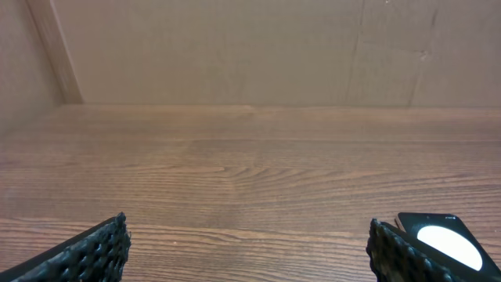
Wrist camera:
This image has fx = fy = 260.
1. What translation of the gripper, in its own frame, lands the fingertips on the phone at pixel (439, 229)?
21.7 centimetres right; 14.6 centimetres down; 14.5 centimetres forward
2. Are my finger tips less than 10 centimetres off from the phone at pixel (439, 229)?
no
